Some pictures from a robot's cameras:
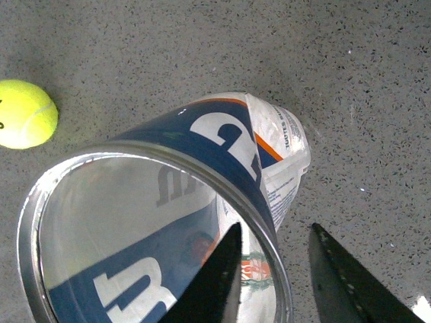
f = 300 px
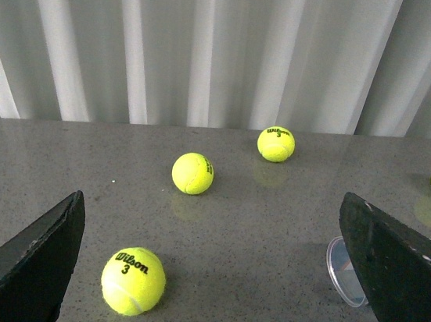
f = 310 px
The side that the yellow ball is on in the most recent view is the left.
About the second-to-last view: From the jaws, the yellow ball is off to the left as seen in the photo.
